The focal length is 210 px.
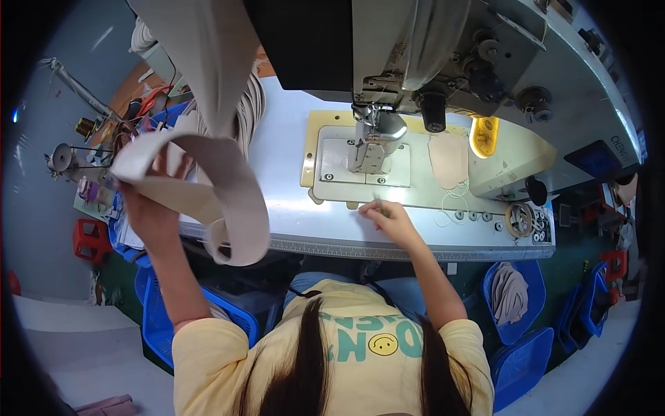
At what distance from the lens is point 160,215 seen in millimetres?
189

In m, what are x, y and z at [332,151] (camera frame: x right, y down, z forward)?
(0.009, -0.132, 0.457)

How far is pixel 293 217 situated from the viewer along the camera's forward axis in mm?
455

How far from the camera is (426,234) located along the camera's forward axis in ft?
1.37

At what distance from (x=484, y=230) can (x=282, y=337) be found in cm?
47.5

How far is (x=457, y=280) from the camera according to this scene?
3.312 feet

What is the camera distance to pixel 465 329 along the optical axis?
0.26 meters

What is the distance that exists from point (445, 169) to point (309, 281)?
17.30 inches

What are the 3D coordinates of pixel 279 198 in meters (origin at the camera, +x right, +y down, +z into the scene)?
(-0.109, -0.029, 0.469)

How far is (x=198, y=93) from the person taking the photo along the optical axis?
23.70 inches

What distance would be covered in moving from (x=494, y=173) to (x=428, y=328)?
30.7 cm

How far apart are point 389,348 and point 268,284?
1.08 m

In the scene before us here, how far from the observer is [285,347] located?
20.8cm

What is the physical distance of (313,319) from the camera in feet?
0.83

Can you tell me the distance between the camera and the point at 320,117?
19.09 inches

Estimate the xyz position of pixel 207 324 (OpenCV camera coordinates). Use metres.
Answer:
(-0.170, 0.159, 0.233)

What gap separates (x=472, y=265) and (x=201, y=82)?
61.34 inches

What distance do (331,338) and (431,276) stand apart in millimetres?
219
